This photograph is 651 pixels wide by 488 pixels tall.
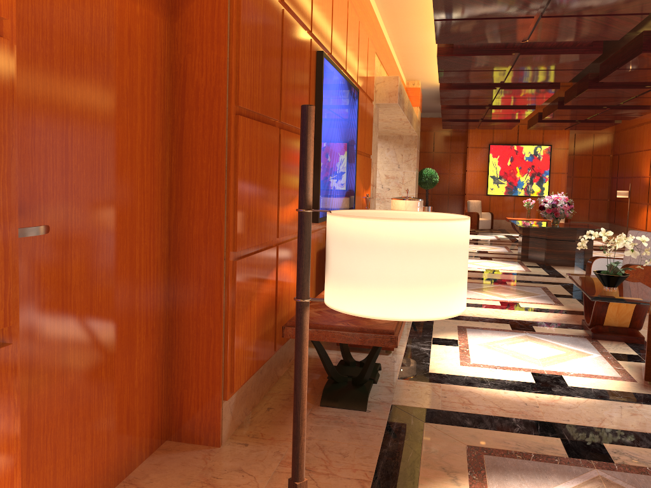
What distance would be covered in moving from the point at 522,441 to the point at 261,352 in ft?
5.46

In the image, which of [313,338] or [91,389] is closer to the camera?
[91,389]

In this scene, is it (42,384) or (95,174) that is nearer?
(42,384)

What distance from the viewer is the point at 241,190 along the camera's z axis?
3.15 metres

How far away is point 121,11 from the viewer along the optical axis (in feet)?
8.48

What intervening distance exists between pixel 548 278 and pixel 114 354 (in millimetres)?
8030

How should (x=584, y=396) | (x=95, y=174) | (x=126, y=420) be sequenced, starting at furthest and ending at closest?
(x=584, y=396) → (x=126, y=420) → (x=95, y=174)

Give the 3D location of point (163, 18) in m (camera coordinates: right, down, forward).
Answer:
(-0.85, -1.06, 2.95)

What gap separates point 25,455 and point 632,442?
10.6 ft

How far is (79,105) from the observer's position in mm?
2320

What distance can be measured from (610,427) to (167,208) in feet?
9.93

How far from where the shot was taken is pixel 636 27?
30.6 feet

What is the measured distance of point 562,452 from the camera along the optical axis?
319cm

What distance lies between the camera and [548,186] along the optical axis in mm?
18654

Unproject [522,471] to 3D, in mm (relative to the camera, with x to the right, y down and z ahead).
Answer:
(1035, 1317, 2963)

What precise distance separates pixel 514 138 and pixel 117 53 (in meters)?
17.9

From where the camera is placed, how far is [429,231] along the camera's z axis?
3.44ft

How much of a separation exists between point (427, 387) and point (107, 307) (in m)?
2.49

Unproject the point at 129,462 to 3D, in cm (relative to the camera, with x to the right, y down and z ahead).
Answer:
(-98, 121, 282)

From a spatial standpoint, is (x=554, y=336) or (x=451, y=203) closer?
(x=554, y=336)

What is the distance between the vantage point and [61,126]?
222 centimetres

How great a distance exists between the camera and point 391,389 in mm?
4076

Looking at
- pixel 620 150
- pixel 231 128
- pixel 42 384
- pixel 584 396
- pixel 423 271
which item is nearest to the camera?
pixel 423 271
